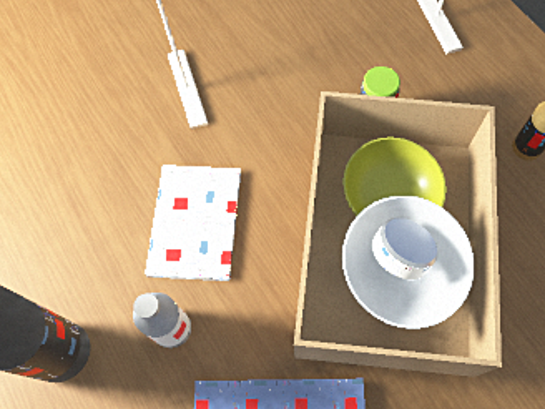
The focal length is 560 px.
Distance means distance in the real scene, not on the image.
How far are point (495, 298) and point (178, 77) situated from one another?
0.639 m

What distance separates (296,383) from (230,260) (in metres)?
0.209

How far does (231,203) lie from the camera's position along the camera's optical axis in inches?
35.44

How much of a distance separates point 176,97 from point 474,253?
56.5 cm

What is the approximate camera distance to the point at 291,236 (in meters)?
0.888

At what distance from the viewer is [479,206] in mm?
826

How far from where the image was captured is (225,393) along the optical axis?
2.564 feet

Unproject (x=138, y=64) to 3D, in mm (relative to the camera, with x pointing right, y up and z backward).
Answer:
(-239, 252, -1031)

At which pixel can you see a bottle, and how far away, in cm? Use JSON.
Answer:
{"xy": [544, 125], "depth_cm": 82.7}

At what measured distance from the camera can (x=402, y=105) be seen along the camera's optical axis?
0.843 meters

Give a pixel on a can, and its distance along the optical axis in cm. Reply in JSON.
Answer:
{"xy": [404, 248], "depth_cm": 72.5}

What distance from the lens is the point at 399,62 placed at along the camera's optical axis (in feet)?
3.306

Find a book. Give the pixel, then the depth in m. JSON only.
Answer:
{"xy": [195, 223], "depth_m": 0.890}

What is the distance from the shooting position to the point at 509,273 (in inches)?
33.32

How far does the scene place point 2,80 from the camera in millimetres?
1030

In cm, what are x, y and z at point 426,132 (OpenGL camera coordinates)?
(25.0, 11.7, -90.3)

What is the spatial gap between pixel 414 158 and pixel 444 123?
73 millimetres
